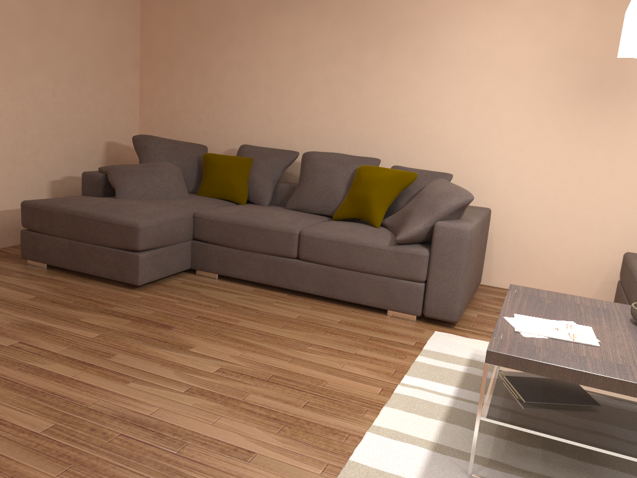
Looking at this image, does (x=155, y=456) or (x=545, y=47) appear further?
(x=545, y=47)

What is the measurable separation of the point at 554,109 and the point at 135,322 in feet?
12.5

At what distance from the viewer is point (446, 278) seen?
3.89 meters

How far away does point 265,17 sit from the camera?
569 centimetres

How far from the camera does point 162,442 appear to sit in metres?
2.33

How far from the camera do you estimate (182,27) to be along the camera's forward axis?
6.10 m

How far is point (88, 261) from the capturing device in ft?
14.3

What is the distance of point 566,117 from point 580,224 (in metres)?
0.93

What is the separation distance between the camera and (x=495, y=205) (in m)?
5.07

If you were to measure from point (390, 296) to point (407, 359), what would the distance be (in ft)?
2.51

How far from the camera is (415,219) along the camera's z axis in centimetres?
398

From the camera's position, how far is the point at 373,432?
2.52m

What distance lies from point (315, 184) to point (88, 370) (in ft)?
8.74

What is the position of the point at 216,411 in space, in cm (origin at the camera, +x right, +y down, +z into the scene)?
(-48, 81, 260)

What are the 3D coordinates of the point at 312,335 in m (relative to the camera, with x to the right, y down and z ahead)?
(-0.04, 0.63, 3.64)

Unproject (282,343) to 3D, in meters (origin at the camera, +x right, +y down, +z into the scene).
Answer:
(-0.22, 0.66, 3.47)

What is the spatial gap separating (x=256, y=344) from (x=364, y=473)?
4.45 ft

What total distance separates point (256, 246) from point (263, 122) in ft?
6.36

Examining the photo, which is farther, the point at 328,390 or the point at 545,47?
the point at 545,47

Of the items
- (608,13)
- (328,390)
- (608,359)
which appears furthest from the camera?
(608,13)

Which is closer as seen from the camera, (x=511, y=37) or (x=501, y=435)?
(x=501, y=435)

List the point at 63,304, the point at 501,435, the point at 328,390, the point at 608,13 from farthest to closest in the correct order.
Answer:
the point at 608,13 > the point at 63,304 > the point at 328,390 > the point at 501,435

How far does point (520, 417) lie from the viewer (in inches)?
87.8
